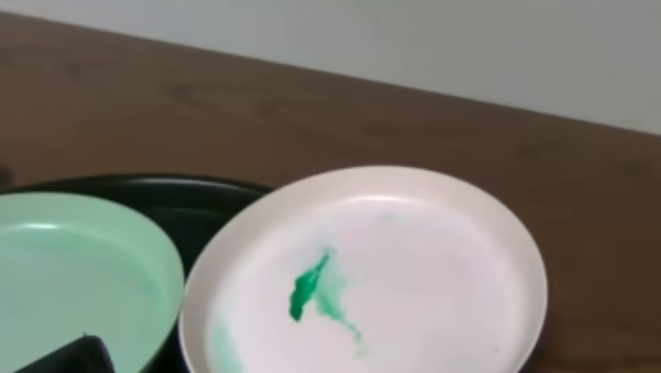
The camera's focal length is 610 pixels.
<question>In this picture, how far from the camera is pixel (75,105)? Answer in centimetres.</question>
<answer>53.5 cm</answer>
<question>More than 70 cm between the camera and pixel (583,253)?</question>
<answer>nope</answer>
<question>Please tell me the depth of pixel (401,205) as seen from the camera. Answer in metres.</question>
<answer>0.368 m</answer>
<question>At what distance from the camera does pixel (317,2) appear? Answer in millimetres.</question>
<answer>604 mm</answer>
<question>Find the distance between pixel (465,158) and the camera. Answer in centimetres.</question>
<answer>49.4 cm</answer>
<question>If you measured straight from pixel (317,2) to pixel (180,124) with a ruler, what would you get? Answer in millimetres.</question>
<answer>192 mm</answer>
